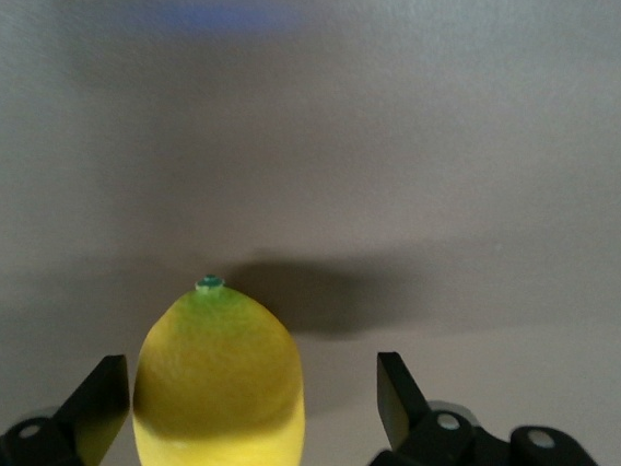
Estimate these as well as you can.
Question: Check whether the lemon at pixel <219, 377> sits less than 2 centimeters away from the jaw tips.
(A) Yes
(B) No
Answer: (B) No

